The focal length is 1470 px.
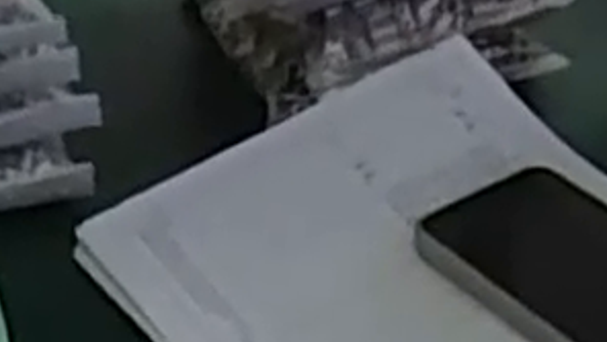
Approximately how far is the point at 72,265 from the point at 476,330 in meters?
0.167

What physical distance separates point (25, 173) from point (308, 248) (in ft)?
0.493

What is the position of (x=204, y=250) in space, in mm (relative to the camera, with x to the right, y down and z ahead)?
(-41, 33, 607)

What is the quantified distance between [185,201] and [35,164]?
3.57 inches

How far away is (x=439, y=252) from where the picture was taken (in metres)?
0.596

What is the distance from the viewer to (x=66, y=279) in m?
0.604

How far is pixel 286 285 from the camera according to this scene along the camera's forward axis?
0.592m

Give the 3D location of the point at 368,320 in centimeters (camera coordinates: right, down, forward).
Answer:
(2.5, 5.8, 57.6)

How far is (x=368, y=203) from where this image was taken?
623 millimetres

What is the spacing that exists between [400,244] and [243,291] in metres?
0.068

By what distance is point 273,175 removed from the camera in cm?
63.6

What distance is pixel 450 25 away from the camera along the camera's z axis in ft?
2.293

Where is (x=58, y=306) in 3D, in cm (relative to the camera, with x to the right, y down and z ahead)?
(-9.9, 5.5, 60.2)

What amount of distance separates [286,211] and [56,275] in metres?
0.098

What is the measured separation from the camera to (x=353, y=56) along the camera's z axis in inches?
27.13

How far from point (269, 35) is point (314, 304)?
206 millimetres

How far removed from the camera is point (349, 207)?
2.038 ft

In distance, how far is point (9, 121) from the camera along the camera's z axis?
0.667 m
